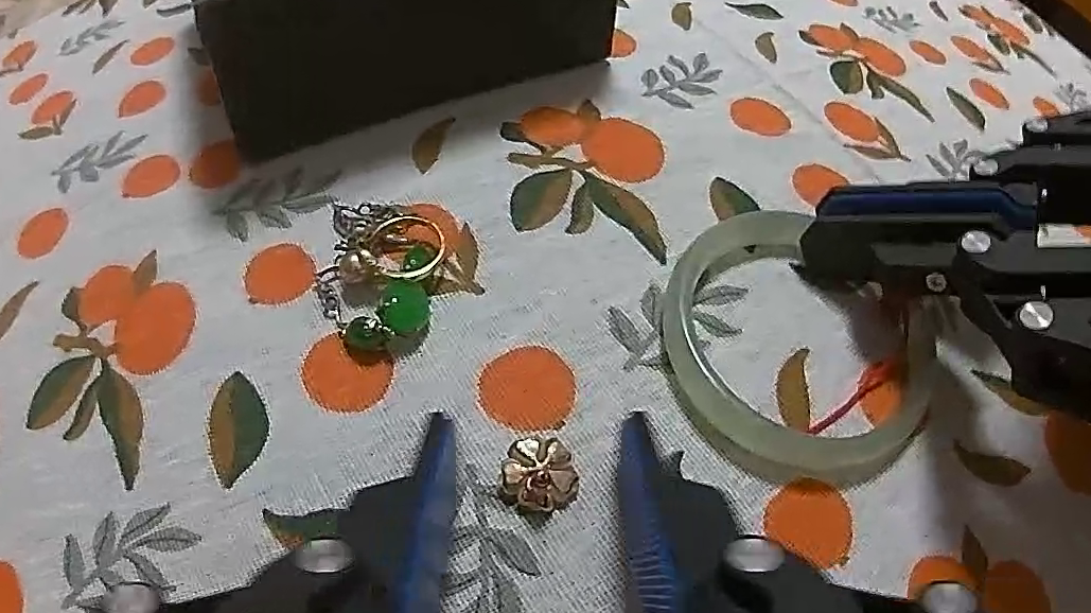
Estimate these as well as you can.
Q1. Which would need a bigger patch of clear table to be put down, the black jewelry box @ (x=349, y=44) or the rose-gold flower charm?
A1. The black jewelry box

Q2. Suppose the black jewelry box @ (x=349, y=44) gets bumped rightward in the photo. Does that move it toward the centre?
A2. Yes

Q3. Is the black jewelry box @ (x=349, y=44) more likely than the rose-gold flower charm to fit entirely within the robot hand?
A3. No

